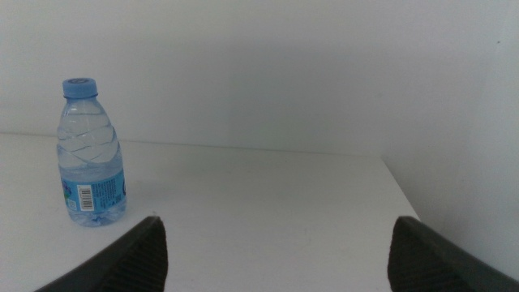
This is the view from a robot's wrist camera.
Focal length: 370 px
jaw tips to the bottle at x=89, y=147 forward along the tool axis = 10 inches
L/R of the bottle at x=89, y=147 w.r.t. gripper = left
